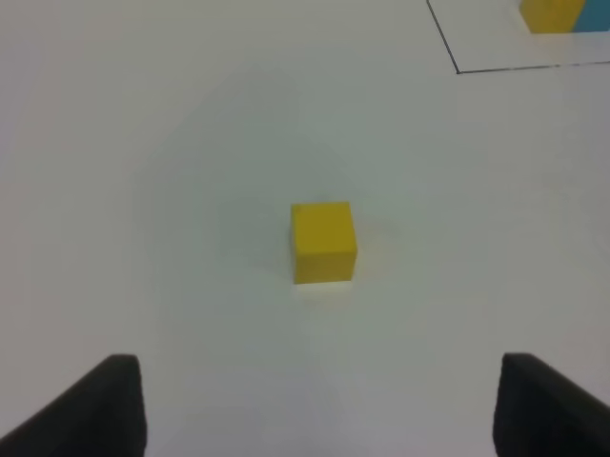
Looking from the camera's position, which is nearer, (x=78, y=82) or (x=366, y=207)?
(x=366, y=207)

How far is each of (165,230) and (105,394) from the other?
30.3cm

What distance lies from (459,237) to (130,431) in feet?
1.087

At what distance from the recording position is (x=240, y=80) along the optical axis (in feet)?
1.625

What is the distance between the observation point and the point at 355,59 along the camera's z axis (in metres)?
0.522

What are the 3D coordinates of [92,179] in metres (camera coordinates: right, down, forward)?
(-0.157, -0.038, 0.422)

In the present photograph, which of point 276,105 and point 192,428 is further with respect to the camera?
point 276,105

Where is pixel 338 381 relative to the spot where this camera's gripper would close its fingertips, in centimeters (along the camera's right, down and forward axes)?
(1.4, 5.9, 22.2)

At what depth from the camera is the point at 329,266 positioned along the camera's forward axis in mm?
370

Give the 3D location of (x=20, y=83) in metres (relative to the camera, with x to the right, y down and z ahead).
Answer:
(-0.235, -0.121, 0.473)

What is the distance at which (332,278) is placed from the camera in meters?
0.381

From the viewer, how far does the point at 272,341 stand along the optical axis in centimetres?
35.7

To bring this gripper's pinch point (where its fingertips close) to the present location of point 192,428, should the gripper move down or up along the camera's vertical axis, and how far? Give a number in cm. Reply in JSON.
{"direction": "down", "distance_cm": 7.9}

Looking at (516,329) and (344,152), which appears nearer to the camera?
(516,329)

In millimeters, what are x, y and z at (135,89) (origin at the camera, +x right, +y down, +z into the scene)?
(-144, -117, 479)

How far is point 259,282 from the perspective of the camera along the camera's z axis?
381 millimetres

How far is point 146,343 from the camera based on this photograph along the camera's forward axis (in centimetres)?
35.1

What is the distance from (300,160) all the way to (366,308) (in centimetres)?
13.5

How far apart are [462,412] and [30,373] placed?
0.251 metres

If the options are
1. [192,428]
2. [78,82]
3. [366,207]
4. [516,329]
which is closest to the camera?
[192,428]

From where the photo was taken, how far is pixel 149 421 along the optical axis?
323 millimetres

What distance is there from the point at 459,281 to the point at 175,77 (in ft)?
0.944

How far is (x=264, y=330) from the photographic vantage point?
361 mm

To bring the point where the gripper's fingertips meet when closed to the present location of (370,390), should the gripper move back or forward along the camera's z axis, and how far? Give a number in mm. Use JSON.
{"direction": "forward", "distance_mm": 219}

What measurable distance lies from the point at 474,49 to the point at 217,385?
1.274ft

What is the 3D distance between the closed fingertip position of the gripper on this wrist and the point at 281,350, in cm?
23.5

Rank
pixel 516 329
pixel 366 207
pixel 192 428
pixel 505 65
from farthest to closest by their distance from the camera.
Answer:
pixel 505 65
pixel 366 207
pixel 516 329
pixel 192 428
